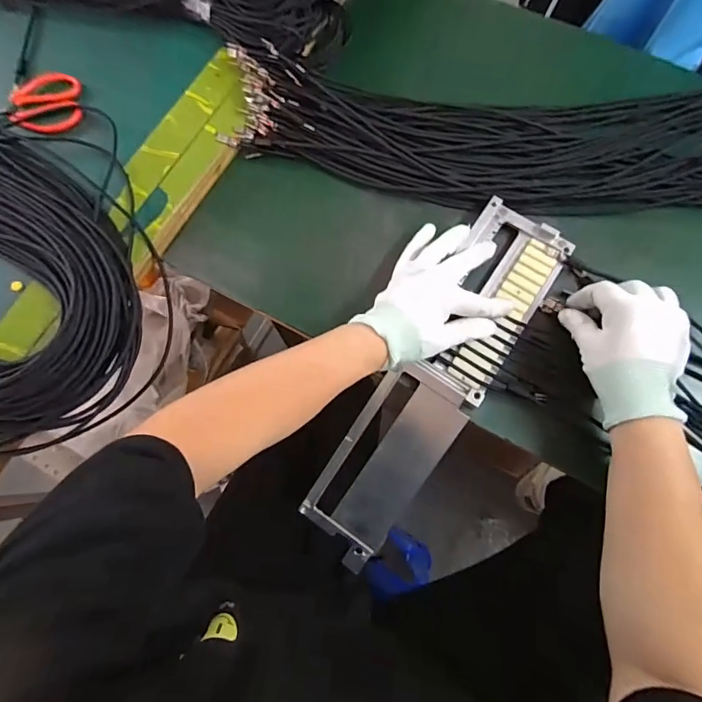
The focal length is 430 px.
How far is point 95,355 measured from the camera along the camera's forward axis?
0.38 metres

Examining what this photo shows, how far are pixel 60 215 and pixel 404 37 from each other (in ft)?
1.57

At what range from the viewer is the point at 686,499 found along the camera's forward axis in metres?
0.32

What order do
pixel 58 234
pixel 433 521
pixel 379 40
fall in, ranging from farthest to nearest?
pixel 433 521 > pixel 379 40 > pixel 58 234

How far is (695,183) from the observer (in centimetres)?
45.0

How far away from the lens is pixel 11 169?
0.45 metres

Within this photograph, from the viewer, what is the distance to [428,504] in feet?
3.85

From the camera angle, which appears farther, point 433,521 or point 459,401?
point 433,521

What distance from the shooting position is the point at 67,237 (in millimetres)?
411

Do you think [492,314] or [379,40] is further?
[379,40]

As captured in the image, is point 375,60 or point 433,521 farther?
point 433,521

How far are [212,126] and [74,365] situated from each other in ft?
0.98

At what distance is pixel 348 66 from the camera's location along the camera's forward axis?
0.59 m

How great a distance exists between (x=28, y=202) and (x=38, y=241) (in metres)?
0.05

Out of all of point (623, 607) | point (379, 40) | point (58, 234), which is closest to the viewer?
point (623, 607)

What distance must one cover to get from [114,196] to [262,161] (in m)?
0.16

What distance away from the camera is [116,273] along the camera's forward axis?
401 mm

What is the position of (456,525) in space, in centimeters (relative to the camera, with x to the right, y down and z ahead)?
(28.1, 46.6, 113.4)

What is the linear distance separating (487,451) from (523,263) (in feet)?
2.57

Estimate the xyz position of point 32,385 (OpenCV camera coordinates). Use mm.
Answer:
(-271, 29, 362)

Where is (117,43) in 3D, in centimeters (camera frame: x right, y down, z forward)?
(-30.2, -39.8, 55.0)

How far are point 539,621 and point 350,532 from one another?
0.666ft

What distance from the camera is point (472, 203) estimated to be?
1.500 ft
